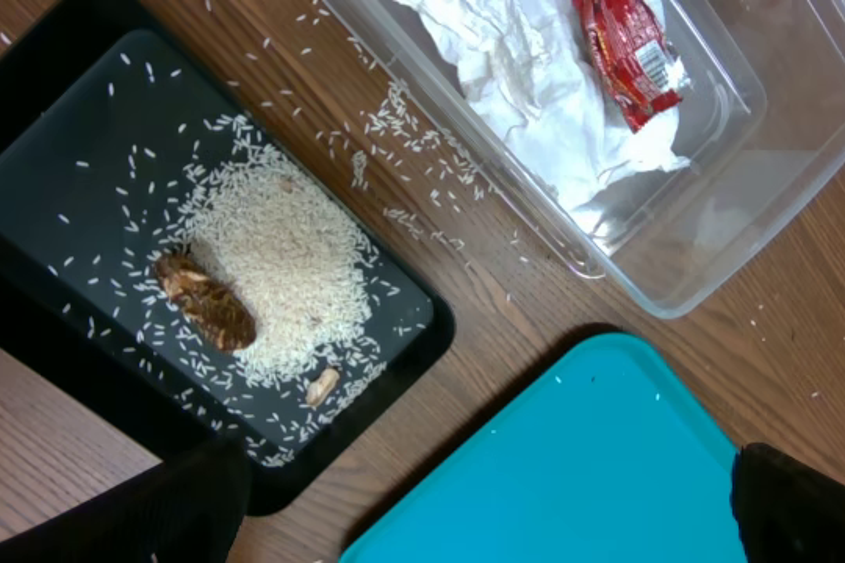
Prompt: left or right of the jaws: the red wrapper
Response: right

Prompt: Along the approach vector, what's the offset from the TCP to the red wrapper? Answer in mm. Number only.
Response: 272

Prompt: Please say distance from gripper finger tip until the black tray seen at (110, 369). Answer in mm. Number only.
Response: 319

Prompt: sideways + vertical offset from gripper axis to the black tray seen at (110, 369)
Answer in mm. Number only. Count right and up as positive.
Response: -236, -111

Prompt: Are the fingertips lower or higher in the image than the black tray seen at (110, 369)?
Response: lower

